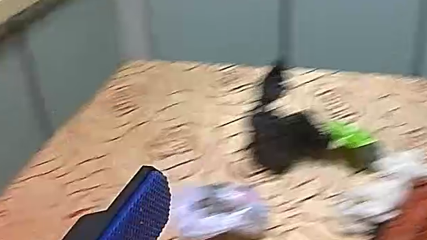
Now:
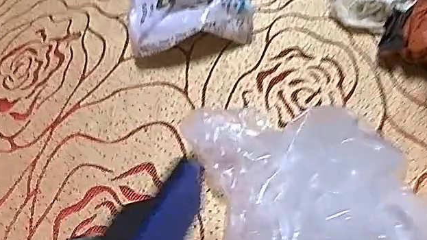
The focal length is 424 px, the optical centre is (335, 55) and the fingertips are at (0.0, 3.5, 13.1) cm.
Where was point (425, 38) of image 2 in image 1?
out of view
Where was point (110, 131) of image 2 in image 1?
out of view
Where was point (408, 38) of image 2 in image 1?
out of view
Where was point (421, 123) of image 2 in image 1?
out of view
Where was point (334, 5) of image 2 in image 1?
[332, 210]
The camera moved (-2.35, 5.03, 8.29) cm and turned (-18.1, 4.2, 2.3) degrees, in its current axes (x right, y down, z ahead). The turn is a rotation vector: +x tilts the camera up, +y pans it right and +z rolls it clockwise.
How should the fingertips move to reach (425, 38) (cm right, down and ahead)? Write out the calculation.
Same point in image 1: out of view, so can't triangulate
Depth by eye ≈ 21.7 cm
Right of the camera = (x - centre x) * depth / focal length = (425 - 335) * 21.7 / 424 = 4.6 cm
Down from the camera = (y - centre y) * depth / focal length = (38 - 55) * 21.7 / 424 = -0.9 cm
From the fingertips = (right, down, depth) - fingertips = (4.6, -0.9, 21.7) - (0.0, 3.5, 13.1) = (4.6, -4.4, 8.6) cm
Would the fingertips close on that exact spot? no
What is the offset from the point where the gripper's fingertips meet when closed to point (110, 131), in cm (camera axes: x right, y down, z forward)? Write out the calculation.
Same point in image 1: out of view, so can't triangulate
Depth by eye ≈ 18.6 cm
Right of the camera ≈ -11.2 cm
Down from the camera ≈ 3.8 cm
From the fingertips = (right, down, depth) - fingertips = (-11.2, 3.8, 18.6) - (0.0, 3.5, 13.1) = (-11.2, 0.3, 5.5) cm
Would the fingertips close on that exact spot? no
